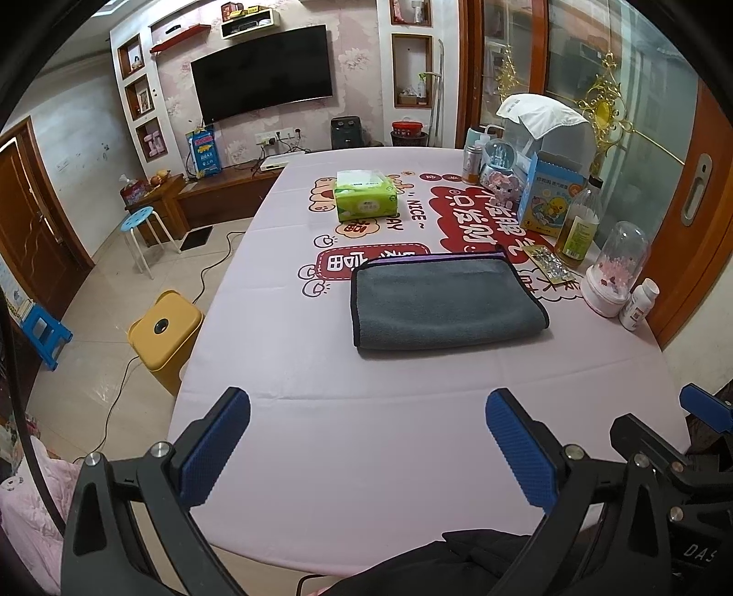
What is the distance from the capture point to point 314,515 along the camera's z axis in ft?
0.822

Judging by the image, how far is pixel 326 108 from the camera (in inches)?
70.76

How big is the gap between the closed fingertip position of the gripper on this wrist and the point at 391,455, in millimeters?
214

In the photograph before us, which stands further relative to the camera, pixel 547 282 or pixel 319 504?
pixel 547 282

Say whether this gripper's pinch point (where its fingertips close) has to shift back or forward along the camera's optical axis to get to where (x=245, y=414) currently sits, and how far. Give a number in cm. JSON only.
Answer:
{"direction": "back", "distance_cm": 3.0}

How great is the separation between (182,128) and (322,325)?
2.600m

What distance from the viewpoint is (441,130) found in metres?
1.749

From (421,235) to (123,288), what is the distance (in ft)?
8.041

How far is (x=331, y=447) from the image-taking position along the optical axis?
305 mm

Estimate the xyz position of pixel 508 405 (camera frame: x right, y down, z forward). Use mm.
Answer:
(53, 35, 90)

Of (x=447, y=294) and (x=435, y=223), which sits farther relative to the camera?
(x=435, y=223)

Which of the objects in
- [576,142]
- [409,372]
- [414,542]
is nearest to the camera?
[414,542]

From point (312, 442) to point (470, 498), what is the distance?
19.8 centimetres

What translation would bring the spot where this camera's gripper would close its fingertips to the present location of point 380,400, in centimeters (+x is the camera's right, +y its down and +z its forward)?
(2.0, 7.8, 21.1)

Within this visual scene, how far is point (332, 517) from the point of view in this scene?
9.80 inches

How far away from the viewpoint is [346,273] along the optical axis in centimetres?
49.7

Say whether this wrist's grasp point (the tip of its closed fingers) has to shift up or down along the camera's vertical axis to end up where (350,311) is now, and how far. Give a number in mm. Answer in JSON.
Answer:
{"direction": "up", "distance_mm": 33}

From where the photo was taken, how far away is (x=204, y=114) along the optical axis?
163.7cm

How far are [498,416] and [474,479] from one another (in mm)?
240

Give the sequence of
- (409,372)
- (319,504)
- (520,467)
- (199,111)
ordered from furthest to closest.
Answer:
(199,111) → (409,372) → (319,504) → (520,467)

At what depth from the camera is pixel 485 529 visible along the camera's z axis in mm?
219

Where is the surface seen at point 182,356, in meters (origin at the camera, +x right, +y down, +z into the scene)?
(-0.627, 0.158, 0.813)

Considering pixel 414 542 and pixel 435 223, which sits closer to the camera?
pixel 414 542

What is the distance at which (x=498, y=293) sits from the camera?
16.95 inches

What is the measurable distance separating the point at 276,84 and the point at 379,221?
6.324 ft

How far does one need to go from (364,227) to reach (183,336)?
0.706m

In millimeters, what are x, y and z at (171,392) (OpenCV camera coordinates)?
(-736, 309, 858)
